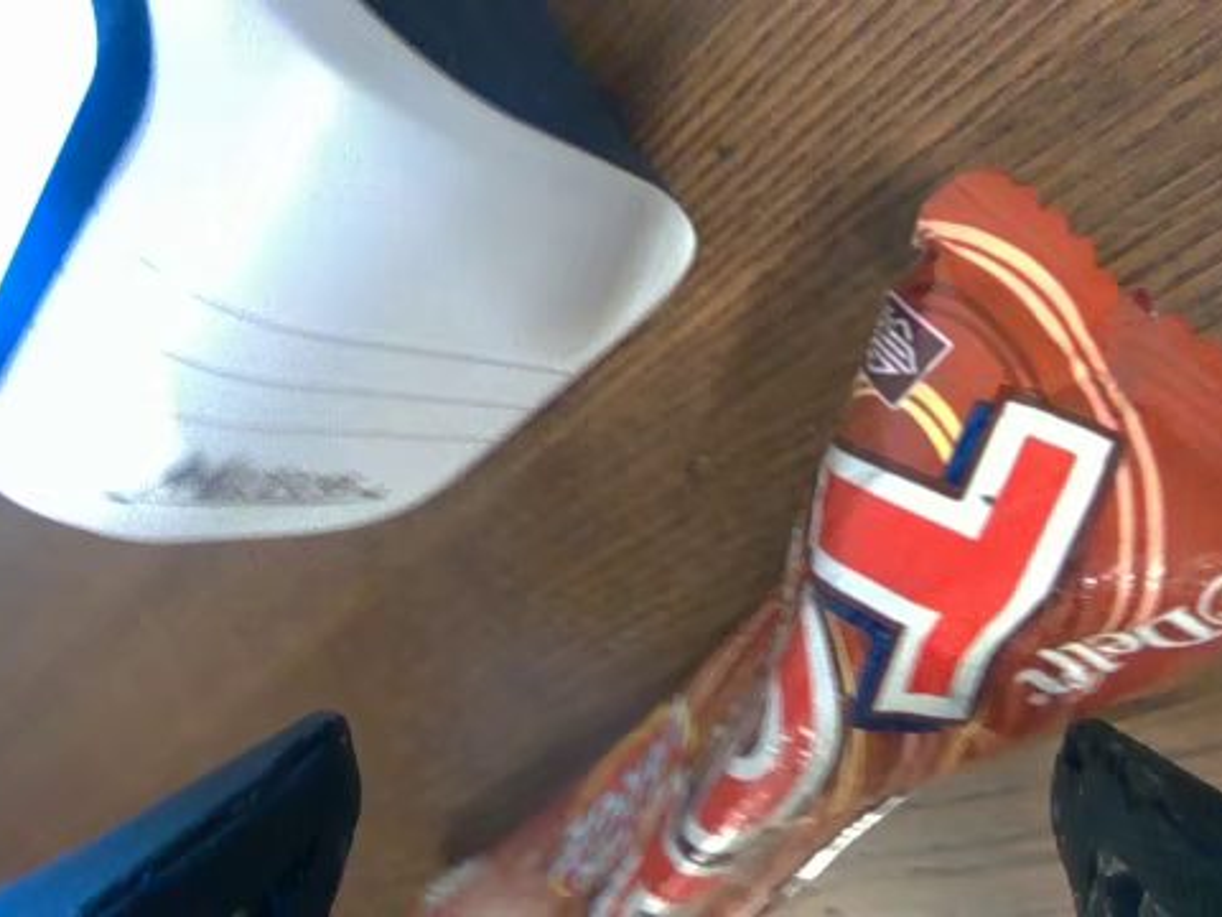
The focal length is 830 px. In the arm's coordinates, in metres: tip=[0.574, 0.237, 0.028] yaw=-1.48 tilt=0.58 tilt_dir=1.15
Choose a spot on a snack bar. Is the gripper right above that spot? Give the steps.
Snack bar: pixel (966, 587)
Spot straight below the gripper: (722, 740)
Offset right in the image ~ 0.027 m
Offset up in the image ~ 0.024 m
Image right, in the arm's axes = (cos(yaw), sin(yaw)) = (cos(-1.48), sin(-1.48)) = (0.091, -0.996)
Image up, in the arm's axes = (-sin(yaw), cos(yaw)) = (0.996, 0.091)
Move = offset right * image right + offset up * image up = 0.027 * (0.091, -0.996) + 0.024 * (0.996, 0.091) = (0.026, -0.025) m
Target = tip + move = (0.574, 0.237) + (0.026, -0.025) = (0.600, 0.212) m
Length of the move = sqrt(0.026**2 + (-0.025)**2) = 0.036 m
Lined up (within 0.02 m)? 0.036 >= 0.02, so no
